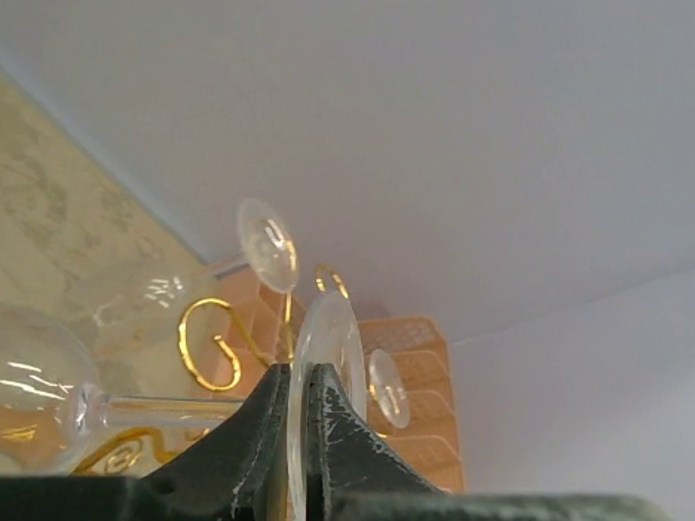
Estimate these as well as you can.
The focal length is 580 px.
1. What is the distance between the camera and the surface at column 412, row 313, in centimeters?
about 109.7 cm
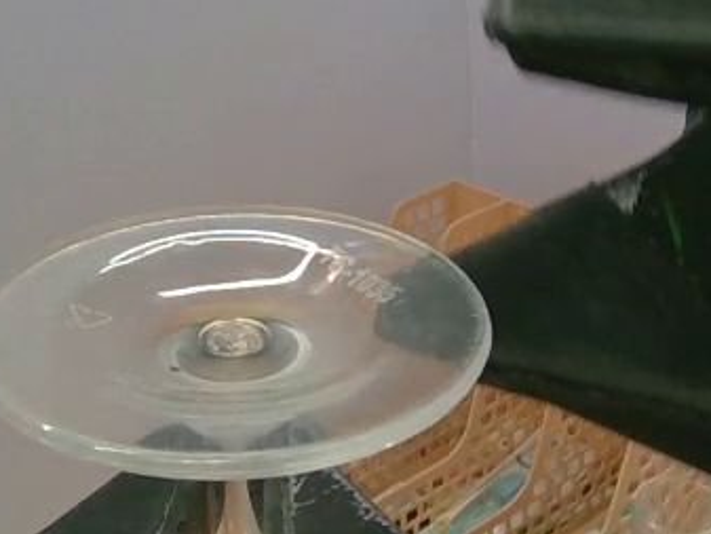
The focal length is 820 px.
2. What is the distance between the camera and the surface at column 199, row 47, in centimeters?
about 71.6 cm
